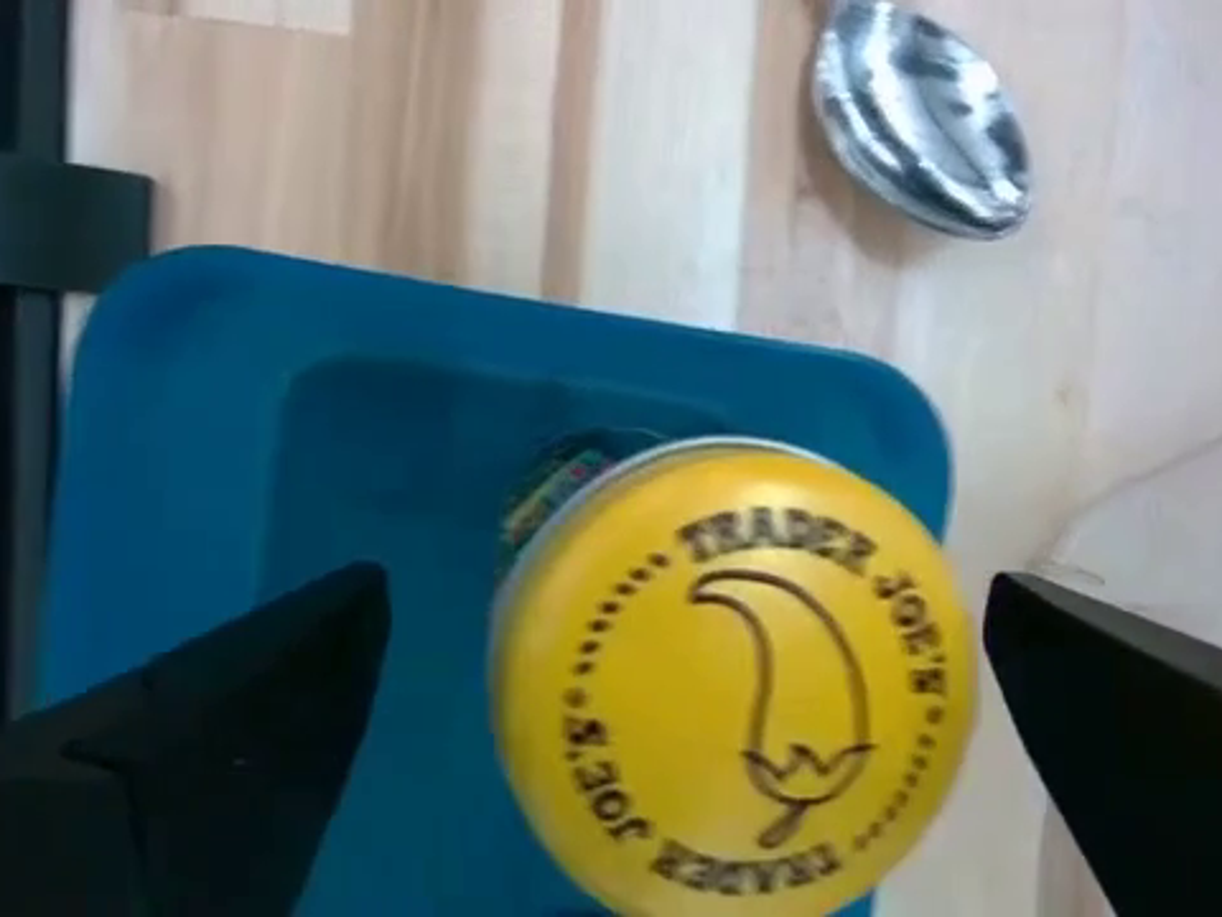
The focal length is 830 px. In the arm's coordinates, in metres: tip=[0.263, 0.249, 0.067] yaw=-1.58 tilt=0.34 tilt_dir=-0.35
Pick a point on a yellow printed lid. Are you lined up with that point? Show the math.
Yellow printed lid: at (731, 673)
Going straight down, the gripper lands at: (696, 601)
Offset right in the picture ~ -0.004 m
Offset up in the picture ~ 0.000 m
Picture right, in the arm's axes = (cos(yaw), sin(yaw)) = (cos(-1.58), sin(-1.58)) = (-0.009, -1.000)
Picture up, in the arm's axes = (-sin(yaw), cos(yaw)) = (1.000, -0.009)
Move = offset right * picture right + offset up * picture up = -0.004 * (-0.009, -1.000) + 0.000 * (1.000, -0.009) = (0.000, 0.004) m
Goal = tip + move = (0.263, 0.249) + (0.000, 0.004) = (0.263, 0.253) m
Distance to move = sqrt(0.000**2 + 0.004**2) = 0.004 m
Lined up (within 0.02 m)? 0.004 < 0.02, so yes
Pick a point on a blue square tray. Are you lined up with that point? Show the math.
Blue square tray: at (238, 434)
Going straight down, the gripper lands at: (696, 601)
Offset right in the picture ~ -0.081 m
Offset up in the picture ~ 0.021 m
Picture right, in the arm's axes = (cos(yaw), sin(yaw)) = (cos(-1.58), sin(-1.58)) = (-0.009, -1.000)
Picture up, in the arm's axes = (-sin(yaw), cos(yaw)) = (1.000, -0.009)
Move = offset right * picture right + offset up * picture up = -0.081 * (-0.009, -1.000) + 0.021 * (1.000, -0.009) = (0.022, 0.081) m
Goal = tip + move = (0.263, 0.249) + (0.022, 0.081) = (0.285, 0.330) m
Distance to move = sqrt(0.022**2 + 0.081**2) = 0.084 m
Lined up (within 0.02 m)? 0.084 >= 0.02, so no
